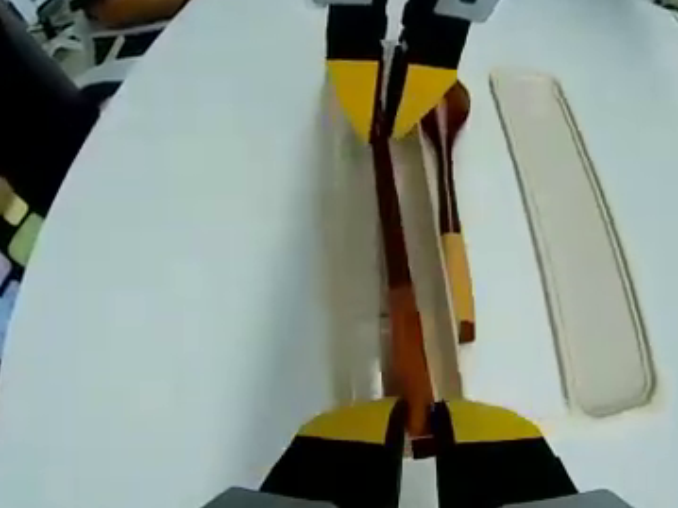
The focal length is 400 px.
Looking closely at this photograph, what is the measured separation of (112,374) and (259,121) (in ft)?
0.551

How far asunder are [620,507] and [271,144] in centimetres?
22.7

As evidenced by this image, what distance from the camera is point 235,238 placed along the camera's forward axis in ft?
0.654

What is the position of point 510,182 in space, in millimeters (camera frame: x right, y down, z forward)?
(96, -40, 207)

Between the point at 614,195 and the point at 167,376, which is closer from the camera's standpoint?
the point at 167,376

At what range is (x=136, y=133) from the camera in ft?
0.778

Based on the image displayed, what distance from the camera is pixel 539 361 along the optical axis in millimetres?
163

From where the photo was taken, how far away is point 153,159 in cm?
22.6

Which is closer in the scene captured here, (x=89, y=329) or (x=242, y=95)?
(x=89, y=329)

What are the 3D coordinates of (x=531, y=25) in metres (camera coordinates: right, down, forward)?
(0.164, -0.205, 0.281)

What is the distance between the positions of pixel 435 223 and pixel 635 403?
0.463ft

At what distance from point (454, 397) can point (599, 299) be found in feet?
0.315

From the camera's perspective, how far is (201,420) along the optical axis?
16.1 cm

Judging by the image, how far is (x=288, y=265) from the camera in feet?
0.630

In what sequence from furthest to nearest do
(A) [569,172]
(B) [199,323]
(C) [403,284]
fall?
1. (A) [569,172]
2. (B) [199,323]
3. (C) [403,284]

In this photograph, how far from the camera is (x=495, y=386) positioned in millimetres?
161

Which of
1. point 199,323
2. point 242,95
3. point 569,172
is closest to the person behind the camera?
point 199,323

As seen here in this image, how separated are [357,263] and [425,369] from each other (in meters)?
0.072

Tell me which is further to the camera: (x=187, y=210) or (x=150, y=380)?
(x=187, y=210)

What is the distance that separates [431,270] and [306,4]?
0.852 feet

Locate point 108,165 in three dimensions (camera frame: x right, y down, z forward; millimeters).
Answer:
(-155, -53, 227)

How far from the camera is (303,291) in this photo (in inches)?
7.30

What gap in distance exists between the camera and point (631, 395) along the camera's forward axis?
0.149 m
